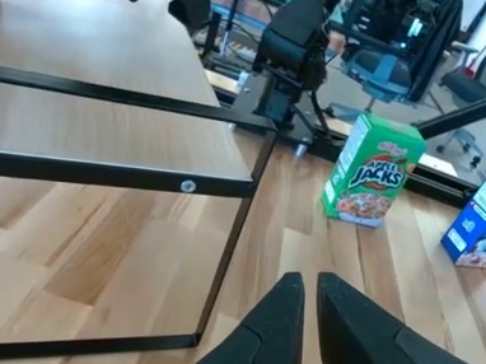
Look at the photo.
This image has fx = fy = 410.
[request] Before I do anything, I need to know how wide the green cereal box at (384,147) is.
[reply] about 8.1 centimetres
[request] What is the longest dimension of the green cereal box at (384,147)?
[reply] about 12.7 centimetres
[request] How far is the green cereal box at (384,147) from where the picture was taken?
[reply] about 45.4 centimetres
